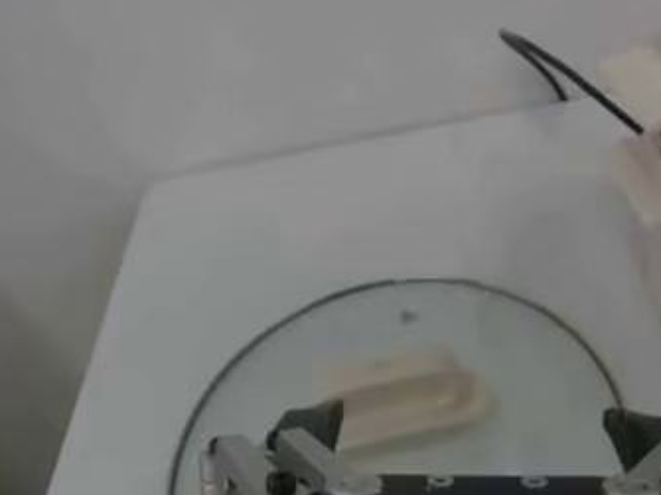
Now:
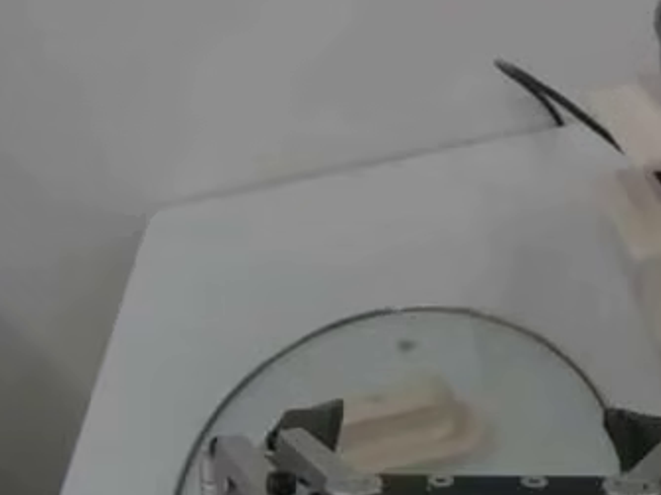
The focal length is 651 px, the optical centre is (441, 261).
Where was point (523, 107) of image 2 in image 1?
[528, 81]
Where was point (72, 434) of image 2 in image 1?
[68, 409]
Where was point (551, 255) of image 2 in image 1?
[555, 228]
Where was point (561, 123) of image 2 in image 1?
[565, 98]
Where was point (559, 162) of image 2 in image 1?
[563, 137]
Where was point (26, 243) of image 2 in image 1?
[23, 213]
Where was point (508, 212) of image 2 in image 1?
[511, 185]
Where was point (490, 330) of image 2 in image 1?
[493, 301]
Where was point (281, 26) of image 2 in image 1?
out of view
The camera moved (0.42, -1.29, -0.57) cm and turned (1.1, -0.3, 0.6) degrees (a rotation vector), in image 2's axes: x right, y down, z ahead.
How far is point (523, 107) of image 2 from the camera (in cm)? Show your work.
Same point in image 1: (528, 81)
Lens distortion: small
Corrected for the turn = (528, 81) rotated by (-1.1, 0.3, -0.6) degrees = (529, 93)
Parallax in y = 93 − 107 = -14 px
Pixels from centre = 93 − 261 = -168 px
Depth = (focal length × move down − pixels from centre × move ahead) ÷ parallax = (651 × (-1.29) − (-168) × (-0.57)) ÷ (-14) = (-839.79 − 95.76) ÷ (-14) = -935.55 ÷ (-14) = 66.8 cm
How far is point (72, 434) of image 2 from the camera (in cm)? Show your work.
Same point in image 1: (68, 409)
Lens distortion: small
Corrected for the turn = (68, 409) rotated by (-1.1, 0.3, -0.6) degrees = (72, 426)
Parallax in y = 426 − 434 = -8 px, too small to triangulate
Estimated depth ≈ 81.8 cm
